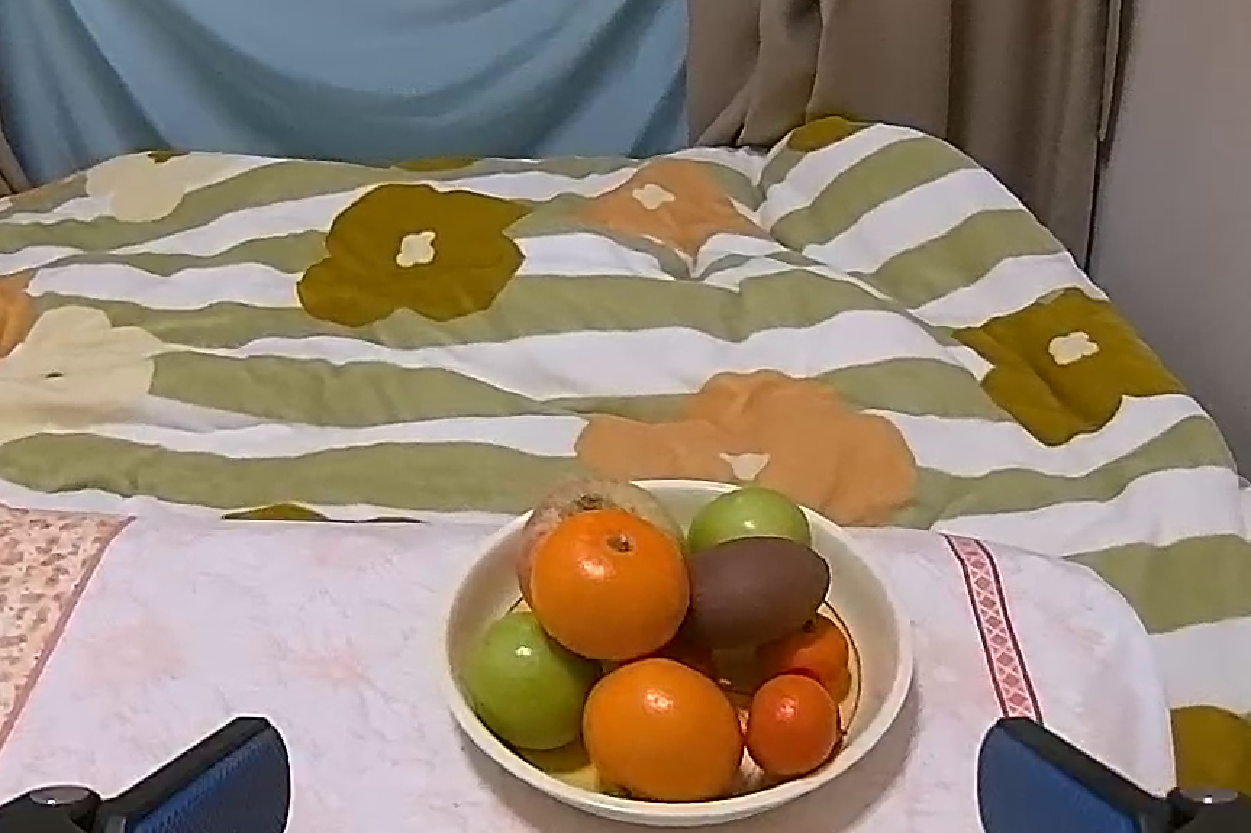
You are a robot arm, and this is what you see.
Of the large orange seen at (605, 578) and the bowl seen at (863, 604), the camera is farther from the bowl.
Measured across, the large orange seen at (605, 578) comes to 5.9 centimetres.
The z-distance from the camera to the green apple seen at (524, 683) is 40.6 centimetres.
